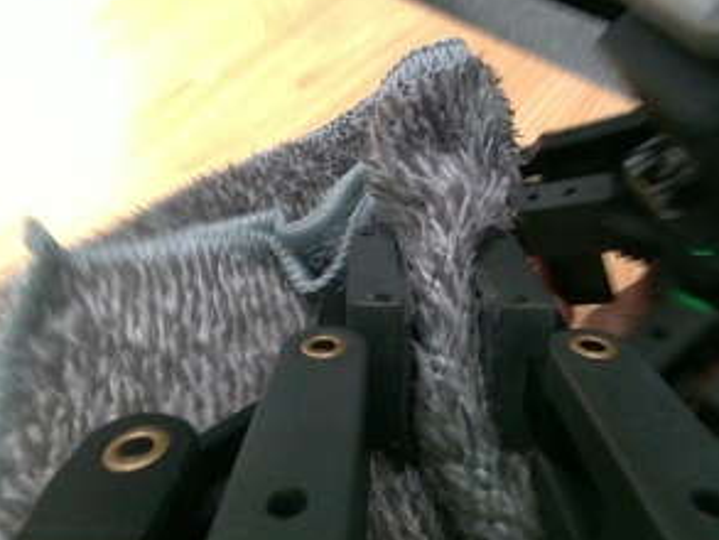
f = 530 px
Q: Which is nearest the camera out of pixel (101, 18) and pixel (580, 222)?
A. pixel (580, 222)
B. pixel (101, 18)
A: A.
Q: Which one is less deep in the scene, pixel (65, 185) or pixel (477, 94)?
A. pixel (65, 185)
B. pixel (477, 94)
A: B.
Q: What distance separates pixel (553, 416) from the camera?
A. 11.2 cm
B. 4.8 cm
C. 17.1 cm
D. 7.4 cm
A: D.
